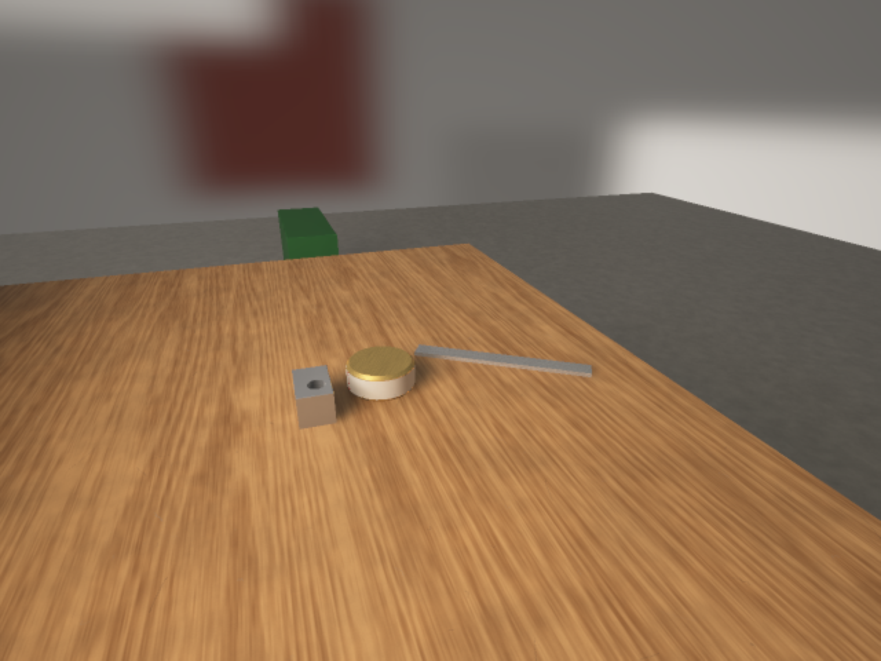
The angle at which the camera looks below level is 25°.
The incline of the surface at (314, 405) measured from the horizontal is 90°.
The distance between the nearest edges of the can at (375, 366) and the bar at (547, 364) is 45 millimeters.
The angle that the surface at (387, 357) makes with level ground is 0°.
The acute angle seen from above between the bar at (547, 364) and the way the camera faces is 77°.
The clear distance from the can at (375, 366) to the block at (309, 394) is 23 millimeters.
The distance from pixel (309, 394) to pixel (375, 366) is 94 millimeters.
